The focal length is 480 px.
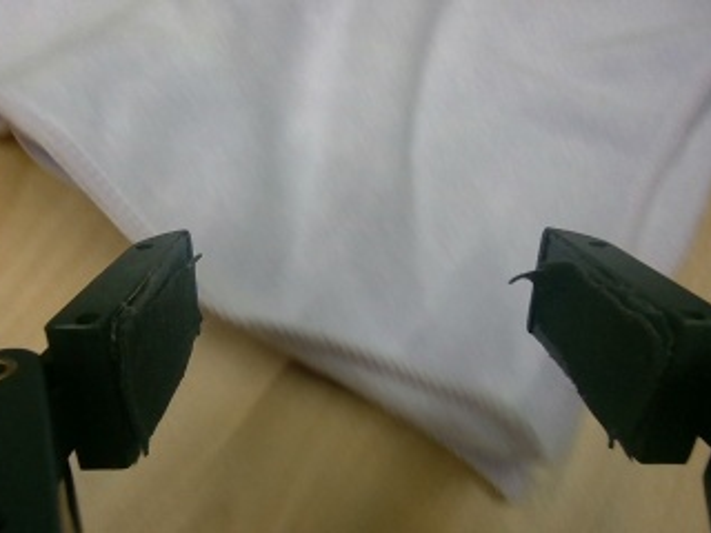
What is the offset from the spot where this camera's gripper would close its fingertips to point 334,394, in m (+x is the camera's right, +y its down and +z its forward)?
(-0.010, 0.035, 0.027)

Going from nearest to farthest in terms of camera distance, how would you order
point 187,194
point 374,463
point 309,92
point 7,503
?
1. point 7,503
2. point 374,463
3. point 187,194
4. point 309,92

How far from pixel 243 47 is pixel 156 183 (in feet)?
0.24

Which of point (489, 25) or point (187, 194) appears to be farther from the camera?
point (489, 25)

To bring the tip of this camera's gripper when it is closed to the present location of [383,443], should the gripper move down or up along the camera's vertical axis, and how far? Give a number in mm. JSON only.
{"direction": "down", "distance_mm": 47}

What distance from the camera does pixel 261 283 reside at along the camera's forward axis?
149 mm

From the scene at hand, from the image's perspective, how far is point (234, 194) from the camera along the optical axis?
0.535 feet

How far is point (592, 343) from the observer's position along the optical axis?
0.09 metres

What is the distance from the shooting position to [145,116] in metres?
0.17

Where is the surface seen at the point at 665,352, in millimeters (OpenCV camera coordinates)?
(44, 12, 70)

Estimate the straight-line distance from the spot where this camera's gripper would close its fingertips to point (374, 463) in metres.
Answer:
0.05

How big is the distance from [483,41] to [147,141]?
146 millimetres

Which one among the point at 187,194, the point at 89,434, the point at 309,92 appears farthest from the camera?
the point at 309,92

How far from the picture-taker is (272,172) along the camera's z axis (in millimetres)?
170

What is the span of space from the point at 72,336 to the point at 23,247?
110 millimetres

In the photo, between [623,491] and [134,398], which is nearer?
[134,398]

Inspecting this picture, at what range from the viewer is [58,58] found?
0.18m

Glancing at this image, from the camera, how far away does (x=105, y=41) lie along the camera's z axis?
0.19 meters

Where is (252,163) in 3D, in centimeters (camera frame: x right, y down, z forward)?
(-3.7, -3.7, 17.0)

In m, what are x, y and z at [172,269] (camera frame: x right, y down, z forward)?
(-0.035, 0.001, 0.089)

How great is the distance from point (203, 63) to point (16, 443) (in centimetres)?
17.2

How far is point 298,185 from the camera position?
16.8 centimetres

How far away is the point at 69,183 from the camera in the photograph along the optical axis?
0.541ft

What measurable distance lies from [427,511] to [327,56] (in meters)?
0.17

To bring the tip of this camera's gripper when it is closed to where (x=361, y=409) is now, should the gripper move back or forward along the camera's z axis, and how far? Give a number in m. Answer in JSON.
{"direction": "forward", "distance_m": 0.026}

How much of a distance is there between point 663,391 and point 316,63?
0.17 metres
